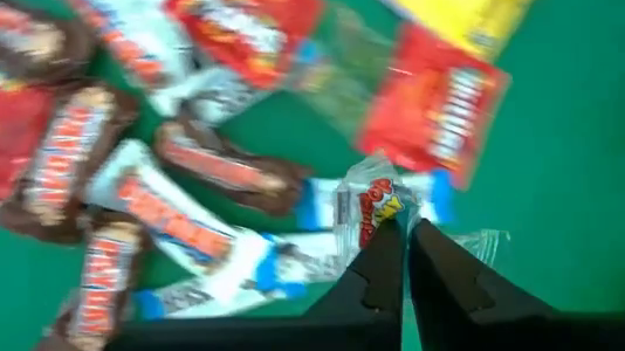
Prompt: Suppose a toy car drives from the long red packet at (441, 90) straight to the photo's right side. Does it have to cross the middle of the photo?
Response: no

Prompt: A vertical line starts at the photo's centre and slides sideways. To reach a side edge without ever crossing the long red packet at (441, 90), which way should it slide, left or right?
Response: left

